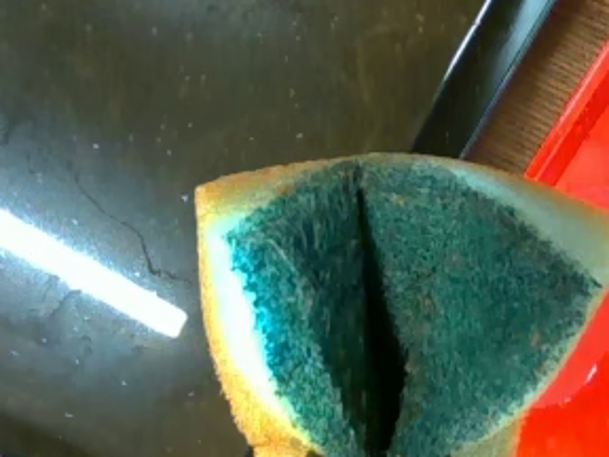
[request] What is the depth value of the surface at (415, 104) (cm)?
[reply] From the lens, the surface at (415, 104) is about 20.0 centimeters away.
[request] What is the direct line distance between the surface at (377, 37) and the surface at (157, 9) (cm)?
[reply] Taking depth into account, the surface at (377, 37) and the surface at (157, 9) are 6.5 centimeters apart.
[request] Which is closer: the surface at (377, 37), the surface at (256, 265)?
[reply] Looking at the surface at (377, 37) and the surface at (256, 265), what sits nearer the lens is the surface at (256, 265).
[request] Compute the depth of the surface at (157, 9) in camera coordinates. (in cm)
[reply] The surface at (157, 9) has a depth from the camera of 20.5 centimeters.
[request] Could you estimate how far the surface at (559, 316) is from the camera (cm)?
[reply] The depth of the surface at (559, 316) is 7.9 centimeters.
